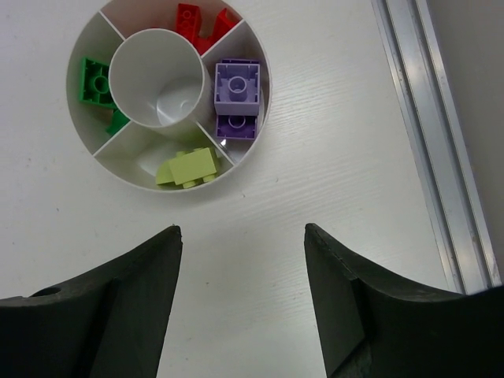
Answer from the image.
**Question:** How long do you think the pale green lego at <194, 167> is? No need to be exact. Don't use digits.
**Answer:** five centimetres

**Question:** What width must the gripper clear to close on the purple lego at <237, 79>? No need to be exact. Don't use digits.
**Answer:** three centimetres

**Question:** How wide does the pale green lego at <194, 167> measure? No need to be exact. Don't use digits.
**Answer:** three centimetres

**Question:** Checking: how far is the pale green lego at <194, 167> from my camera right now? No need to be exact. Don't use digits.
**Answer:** twenty-two centimetres

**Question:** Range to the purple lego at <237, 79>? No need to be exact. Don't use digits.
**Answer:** twenty-two centimetres

